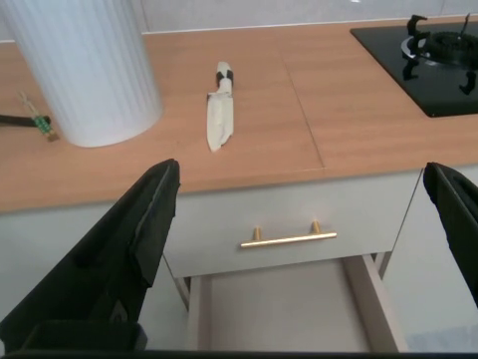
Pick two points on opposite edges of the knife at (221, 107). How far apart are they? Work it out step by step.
Real size ≈ 3.5 cm
Opposite edges: (207, 107), (233, 107)
Apparent size = 233 − 207 = 26 px
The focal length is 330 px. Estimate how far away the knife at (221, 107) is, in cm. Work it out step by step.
Distance = focal length × real size / apparent size = 330 × 3.5 / 26 = 44.4 cm
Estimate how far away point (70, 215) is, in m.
0.371
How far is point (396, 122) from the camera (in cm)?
42.2
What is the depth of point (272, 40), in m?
0.655
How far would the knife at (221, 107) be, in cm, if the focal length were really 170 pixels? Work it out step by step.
Distance = focal length × real size / apparent size = 170 × 3.5 / 26 = 22.9 cm
